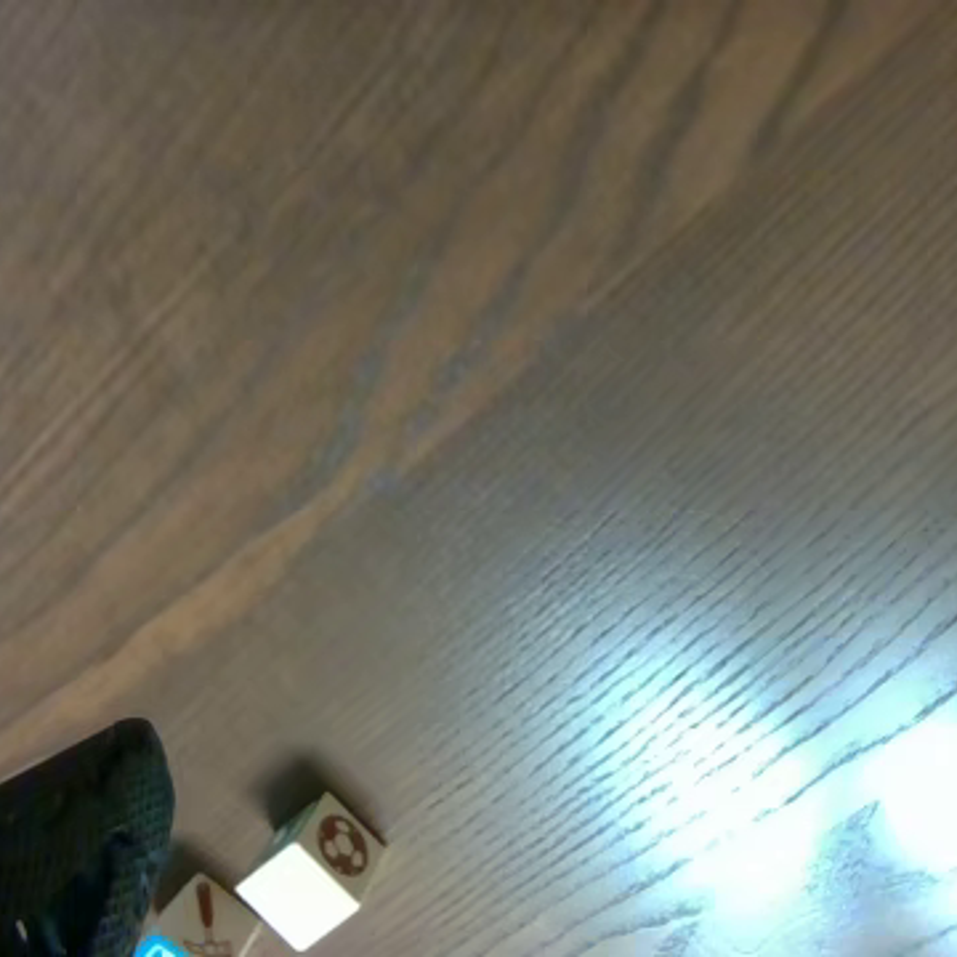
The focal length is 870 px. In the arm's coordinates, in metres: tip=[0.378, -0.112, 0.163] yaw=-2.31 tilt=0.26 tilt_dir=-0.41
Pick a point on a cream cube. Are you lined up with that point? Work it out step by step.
Cream cube: at (312, 875)
Where the gripper would land: (631, 484)
Offset right in the picture ≈ -0.099 m
Offset up in the picture ≈ -0.124 m
Picture right, in the arm's axes = (cos(yaw), sin(yaw)) = (cos(-2.31), sin(-2.31)) = (-0.674, -0.739)
Picture up, in the arm's axes = (-sin(yaw), cos(yaw)) = (0.739, -0.674)
Move = offset right × picture right + offset up × picture up = -0.099 × (-0.674, -0.739) + (-0.124) × (0.739, -0.674) = (-0.025, 0.157) m
New position = tip + move = (0.378, -0.112) + (-0.025, 0.157) = (0.353, 0.045) m
Length of the move = √((-0.025)² + 0.157²) = 0.159 m
Lined up (within 0.02 m)? 0.159 ≥ 0.02, so no
